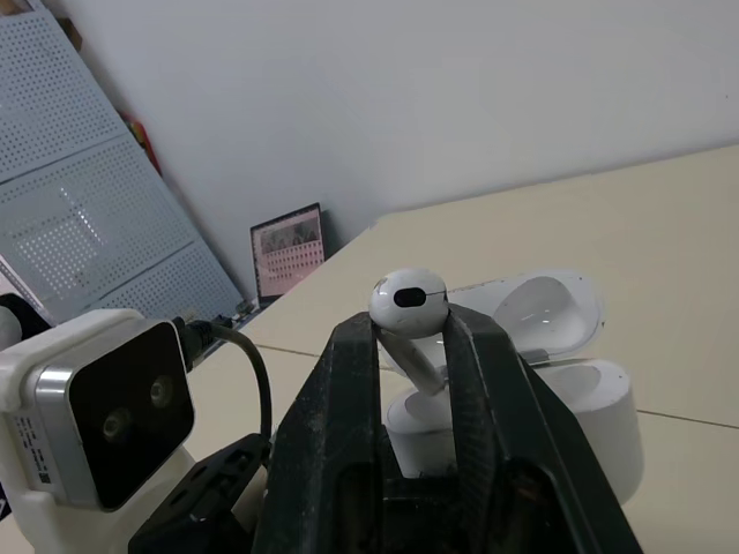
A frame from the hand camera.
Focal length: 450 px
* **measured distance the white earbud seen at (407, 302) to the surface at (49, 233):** 1.406 metres
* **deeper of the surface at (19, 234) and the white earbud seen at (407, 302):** The surface at (19, 234)
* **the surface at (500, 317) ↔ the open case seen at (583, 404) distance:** 0.028 metres
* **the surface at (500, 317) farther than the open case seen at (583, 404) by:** 0.021 metres
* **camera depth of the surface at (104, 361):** 0.116 metres
